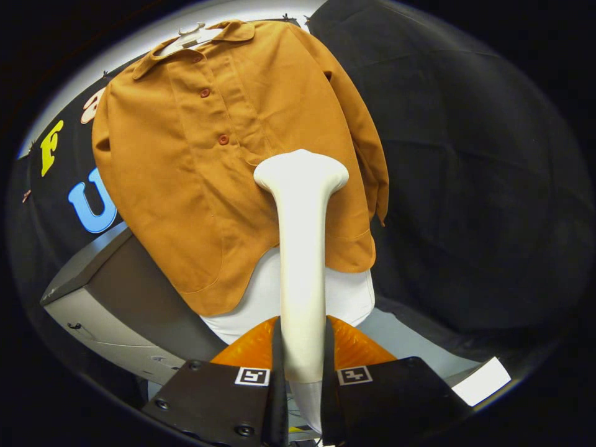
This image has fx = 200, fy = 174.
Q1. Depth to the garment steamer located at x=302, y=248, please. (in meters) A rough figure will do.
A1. 0.13

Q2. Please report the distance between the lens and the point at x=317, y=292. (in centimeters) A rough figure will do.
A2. 12

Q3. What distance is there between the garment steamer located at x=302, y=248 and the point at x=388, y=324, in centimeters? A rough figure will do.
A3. 80

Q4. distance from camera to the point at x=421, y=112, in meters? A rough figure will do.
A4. 0.43

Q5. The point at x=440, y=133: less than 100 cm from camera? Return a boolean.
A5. True

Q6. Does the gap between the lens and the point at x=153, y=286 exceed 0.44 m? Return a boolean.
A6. False

